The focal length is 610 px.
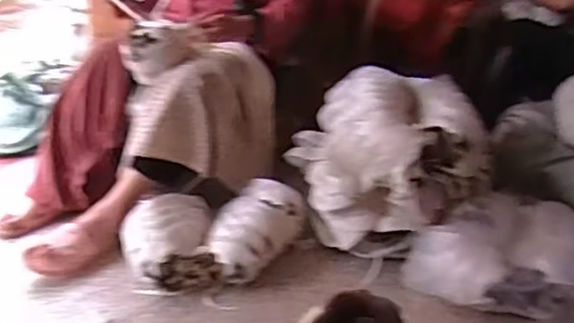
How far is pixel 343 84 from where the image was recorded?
1.441 metres

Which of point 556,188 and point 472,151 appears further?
point 556,188

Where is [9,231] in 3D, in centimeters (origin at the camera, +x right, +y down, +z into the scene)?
(-64.7, 16.4, 142.2)

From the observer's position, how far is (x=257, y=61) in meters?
1.490

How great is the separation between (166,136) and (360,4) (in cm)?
101.8

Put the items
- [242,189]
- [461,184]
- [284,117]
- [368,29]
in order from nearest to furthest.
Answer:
[461,184]
[242,189]
[284,117]
[368,29]

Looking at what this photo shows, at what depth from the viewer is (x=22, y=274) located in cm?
130.0

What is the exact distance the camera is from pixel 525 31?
6.149ft

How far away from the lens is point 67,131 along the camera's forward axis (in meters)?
1.432

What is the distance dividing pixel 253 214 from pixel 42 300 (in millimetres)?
468

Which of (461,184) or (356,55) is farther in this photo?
(356,55)

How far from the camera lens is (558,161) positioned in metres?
1.456

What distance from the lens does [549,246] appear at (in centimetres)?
122.7

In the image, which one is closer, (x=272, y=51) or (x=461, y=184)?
(x=461, y=184)

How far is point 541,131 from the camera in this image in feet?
4.846

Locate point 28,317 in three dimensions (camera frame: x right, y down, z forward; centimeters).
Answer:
(-50.7, 30.6, 119.7)

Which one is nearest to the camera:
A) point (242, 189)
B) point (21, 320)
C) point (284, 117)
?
point (21, 320)

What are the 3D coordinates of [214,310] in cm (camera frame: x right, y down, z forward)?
(-14.8, 30.3, 123.6)

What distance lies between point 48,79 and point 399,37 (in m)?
1.122

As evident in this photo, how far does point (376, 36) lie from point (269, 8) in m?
0.656

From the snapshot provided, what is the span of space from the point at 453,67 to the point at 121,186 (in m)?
1.092

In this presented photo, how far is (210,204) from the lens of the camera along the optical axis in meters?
1.456

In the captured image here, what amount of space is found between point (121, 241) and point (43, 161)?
13.04 inches
